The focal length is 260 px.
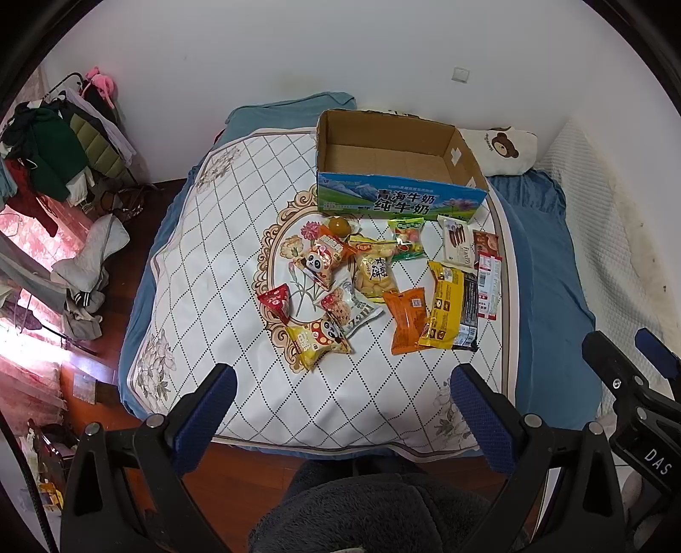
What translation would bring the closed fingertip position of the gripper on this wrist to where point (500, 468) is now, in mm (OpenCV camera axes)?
(51, 23, -73)

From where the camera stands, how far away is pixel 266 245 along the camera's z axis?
383mm

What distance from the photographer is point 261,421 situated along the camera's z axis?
300 millimetres

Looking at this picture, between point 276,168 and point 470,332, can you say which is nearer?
point 470,332

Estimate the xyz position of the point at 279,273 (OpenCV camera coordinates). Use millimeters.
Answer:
(-91, -22, 367)

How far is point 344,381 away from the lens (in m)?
0.313

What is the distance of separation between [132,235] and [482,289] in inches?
75.92

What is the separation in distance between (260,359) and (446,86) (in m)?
1.271

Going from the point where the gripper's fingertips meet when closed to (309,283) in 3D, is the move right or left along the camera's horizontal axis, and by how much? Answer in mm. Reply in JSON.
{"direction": "left", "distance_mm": 47}

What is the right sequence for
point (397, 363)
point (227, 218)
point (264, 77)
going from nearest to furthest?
point (397, 363), point (227, 218), point (264, 77)

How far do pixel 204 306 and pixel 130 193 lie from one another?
1982 millimetres

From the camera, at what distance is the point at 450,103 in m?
0.918

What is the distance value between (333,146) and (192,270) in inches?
13.43

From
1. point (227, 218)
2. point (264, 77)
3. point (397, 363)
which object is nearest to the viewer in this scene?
point (397, 363)

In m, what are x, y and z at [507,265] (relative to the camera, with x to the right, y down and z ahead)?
(0.281, -0.040, 0.382)

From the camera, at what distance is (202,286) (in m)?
0.353

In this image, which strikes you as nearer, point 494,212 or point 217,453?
point 494,212

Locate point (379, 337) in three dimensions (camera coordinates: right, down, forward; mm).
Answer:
(48, 63, 334)

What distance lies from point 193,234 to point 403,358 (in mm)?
386

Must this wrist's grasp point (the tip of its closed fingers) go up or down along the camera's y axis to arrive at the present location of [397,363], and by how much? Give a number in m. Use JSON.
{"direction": "down", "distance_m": 0.062}

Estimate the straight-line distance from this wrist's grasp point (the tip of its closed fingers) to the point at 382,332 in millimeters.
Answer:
214

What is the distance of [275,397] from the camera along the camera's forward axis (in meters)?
0.305

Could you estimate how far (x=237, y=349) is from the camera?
1.061 ft

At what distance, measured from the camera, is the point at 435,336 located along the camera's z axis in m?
0.335

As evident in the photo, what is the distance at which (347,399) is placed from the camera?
0.305 m

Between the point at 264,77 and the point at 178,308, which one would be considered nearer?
the point at 178,308

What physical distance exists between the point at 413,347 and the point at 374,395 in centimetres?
8.0
